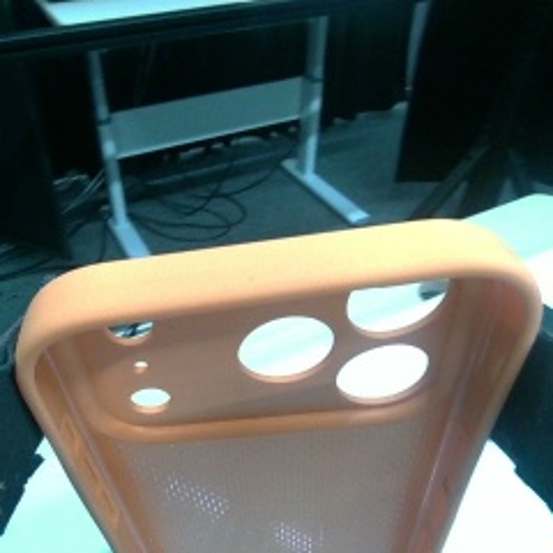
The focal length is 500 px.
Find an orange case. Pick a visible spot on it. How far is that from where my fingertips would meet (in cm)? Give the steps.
Where the fingertips would meet: at (259, 309), depth ≈ 11.4 cm
Orange case: at (273, 464), depth ≈ 9.5 cm
Ahead = object depth − fingertip depth = 9.5 − 11.4 = -1.9 cm
Right of the fingertips ≈ 0.1 cm
Down from the fingertips ≈ 2.8 cm
Total distance = √(ahead² + right² + down²) = √((-1.9)² + 0.1² + 2.8²) = 3.4 cm
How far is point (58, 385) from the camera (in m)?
0.079
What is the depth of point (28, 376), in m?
0.071
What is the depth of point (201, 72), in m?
1.706
